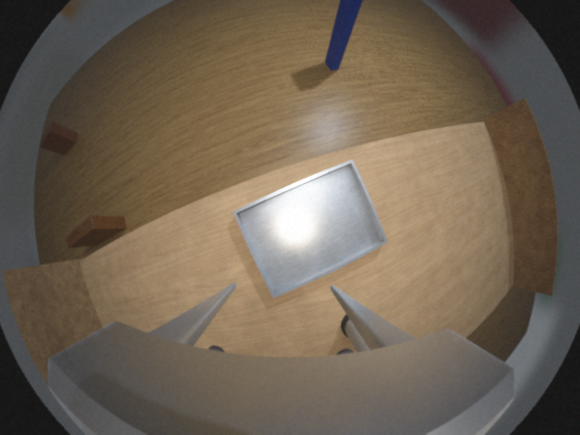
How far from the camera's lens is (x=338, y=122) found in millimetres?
1292

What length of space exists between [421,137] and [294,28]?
195.8cm

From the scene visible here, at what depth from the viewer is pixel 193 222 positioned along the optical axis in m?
0.460

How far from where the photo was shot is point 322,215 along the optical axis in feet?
1.525

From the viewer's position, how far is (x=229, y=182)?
1.261 meters

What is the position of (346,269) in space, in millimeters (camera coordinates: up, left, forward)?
(-133, -145, 465)

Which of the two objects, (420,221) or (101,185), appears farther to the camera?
(101,185)

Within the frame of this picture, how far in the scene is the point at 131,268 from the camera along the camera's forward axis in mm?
450

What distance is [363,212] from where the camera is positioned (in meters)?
0.468

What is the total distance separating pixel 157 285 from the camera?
0.451 meters

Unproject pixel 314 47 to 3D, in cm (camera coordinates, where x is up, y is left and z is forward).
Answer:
(162.0, -22.9, 131.6)

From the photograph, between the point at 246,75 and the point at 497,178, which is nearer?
the point at 497,178

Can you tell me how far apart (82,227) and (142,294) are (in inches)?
46.39

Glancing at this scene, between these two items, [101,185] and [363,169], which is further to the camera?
[101,185]

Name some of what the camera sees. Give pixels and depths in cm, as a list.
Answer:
- tray [311,227]: 46.3 cm

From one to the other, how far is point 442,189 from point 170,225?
0.829 metres

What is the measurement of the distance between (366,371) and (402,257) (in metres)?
0.542

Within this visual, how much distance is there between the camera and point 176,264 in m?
0.455
